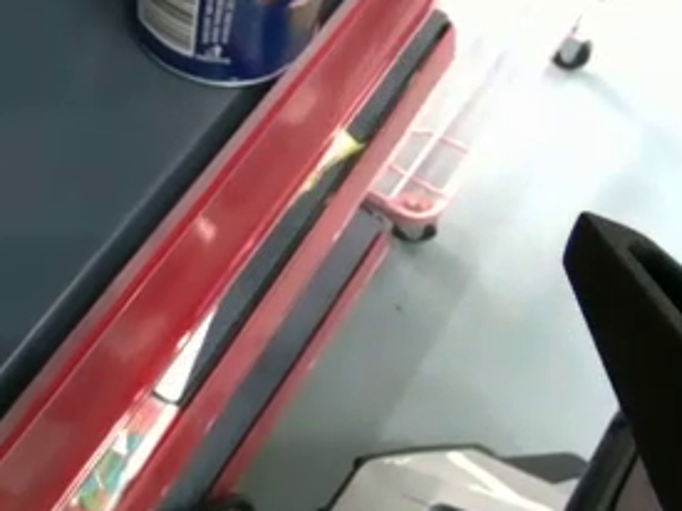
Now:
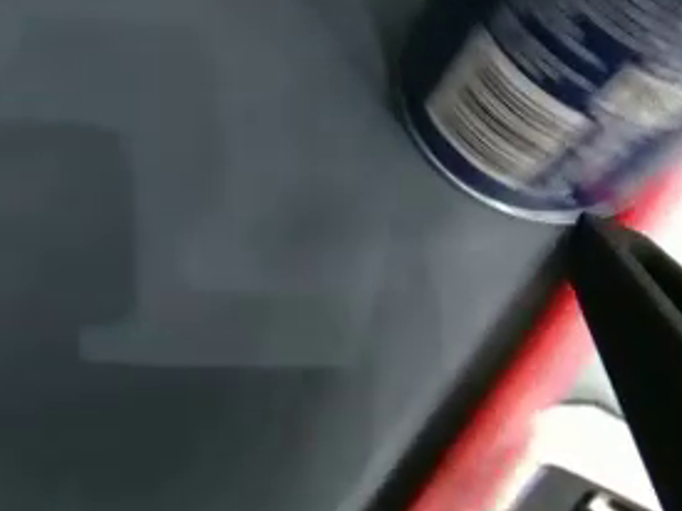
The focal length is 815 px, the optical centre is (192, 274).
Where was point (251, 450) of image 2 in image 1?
[21, 221]
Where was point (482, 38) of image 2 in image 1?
out of view
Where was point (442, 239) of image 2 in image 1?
[154, 97]
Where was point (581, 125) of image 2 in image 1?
out of view
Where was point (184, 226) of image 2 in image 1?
out of view
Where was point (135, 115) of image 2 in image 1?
out of view
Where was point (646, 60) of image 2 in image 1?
out of view
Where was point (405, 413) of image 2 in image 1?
[125, 195]
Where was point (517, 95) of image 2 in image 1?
out of view
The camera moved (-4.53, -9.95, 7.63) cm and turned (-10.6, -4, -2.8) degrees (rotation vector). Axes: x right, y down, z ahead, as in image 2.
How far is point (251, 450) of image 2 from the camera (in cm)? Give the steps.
In image 1: (21, 221)
Lens distortion: small
Without the rotation = (21, 221) rotated by (10.6, 4, 2.8) degrees = (82, 60)
Parallax in y = 60 − 450 = -390 px
Pixels from centre = 60 − 274 = -214 px
Depth = (focal length × move down − pixels from centre × move ahead) / parallax = (815 × (-9.95) − (-214) × 7.63) / (-390) = (-8109.25 − (-1632.82)) / (-390) = -6476.43 / (-390) = 16.6 cm
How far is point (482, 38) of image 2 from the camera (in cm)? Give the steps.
In image 1: out of view, so can't triangulate
Depth ≈ 14.4 cm
